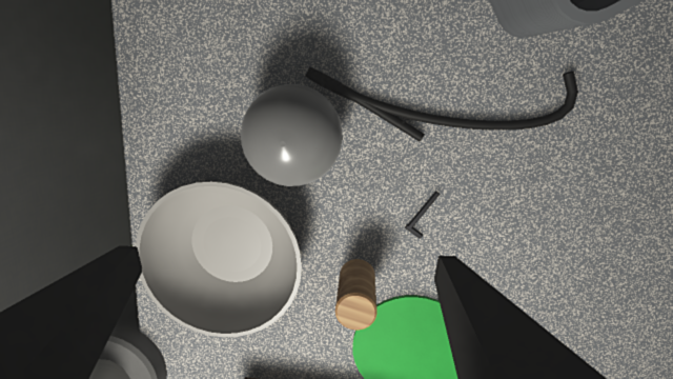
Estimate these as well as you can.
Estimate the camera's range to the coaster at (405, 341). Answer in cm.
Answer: 35.0
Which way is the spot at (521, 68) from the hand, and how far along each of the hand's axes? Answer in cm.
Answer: 14.0 right, 0.6 up, 20.4 forward
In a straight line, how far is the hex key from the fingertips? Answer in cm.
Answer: 21.8
